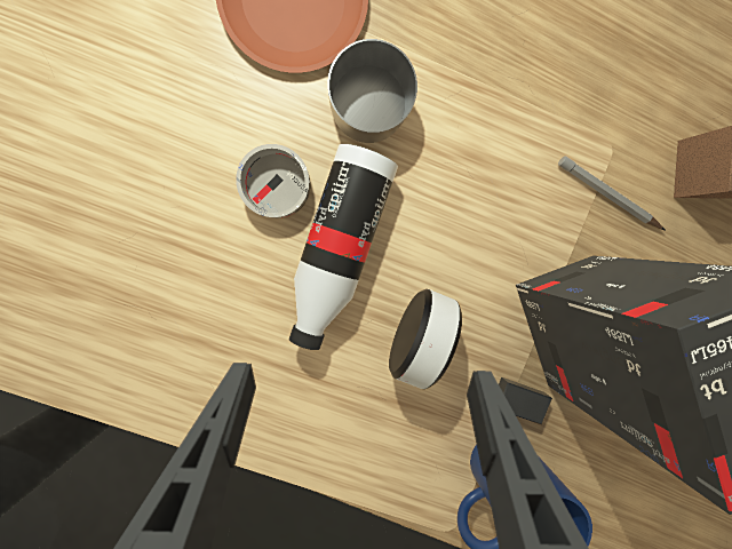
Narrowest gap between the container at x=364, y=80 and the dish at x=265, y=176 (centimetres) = 5
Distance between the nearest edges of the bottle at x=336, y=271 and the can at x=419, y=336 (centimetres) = 5
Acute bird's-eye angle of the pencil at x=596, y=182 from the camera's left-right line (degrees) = 31
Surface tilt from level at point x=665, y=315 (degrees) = 90
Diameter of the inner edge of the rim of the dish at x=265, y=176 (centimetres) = 6
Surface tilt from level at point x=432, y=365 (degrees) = 16
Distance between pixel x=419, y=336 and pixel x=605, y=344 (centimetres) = 13
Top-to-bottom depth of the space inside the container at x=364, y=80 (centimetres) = 5
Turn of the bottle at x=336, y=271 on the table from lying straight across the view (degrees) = 71
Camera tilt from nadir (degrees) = 6
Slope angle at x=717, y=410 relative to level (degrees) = 0
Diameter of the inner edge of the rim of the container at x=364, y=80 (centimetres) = 7
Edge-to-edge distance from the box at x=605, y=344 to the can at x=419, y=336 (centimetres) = 7
